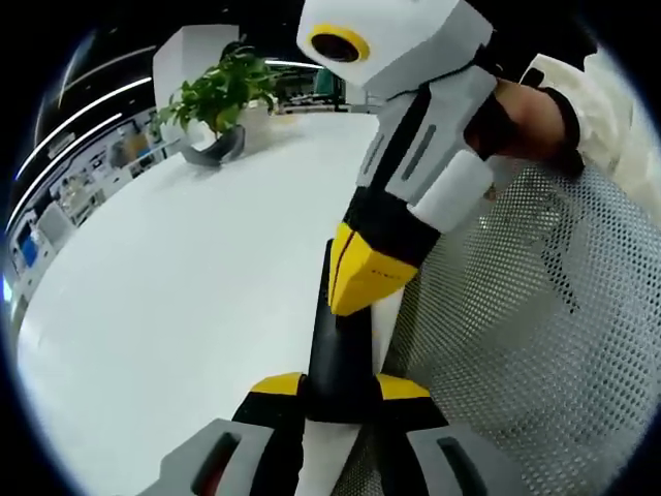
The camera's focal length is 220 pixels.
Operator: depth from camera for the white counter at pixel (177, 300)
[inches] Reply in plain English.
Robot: Relative to the camera, the white counter at pixel (177, 300) sits at a depth of 6.3 inches.
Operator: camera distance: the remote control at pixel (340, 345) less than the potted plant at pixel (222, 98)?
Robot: Yes
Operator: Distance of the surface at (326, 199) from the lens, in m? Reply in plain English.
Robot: Seen from the camera, the surface at (326, 199) lies at a depth of 0.275 meters.
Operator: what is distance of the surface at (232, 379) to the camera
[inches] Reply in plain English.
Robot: The distance between the lens and the surface at (232, 379) is 4.6 inches.
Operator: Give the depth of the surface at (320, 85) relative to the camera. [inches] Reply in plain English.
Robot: From where the picture was taken, the surface at (320, 85) is about 49.2 inches away.
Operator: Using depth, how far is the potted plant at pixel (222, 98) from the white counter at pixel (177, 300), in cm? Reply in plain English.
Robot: distance from the potted plant at pixel (222, 98) to the white counter at pixel (177, 300) is roughly 50.2 centimeters
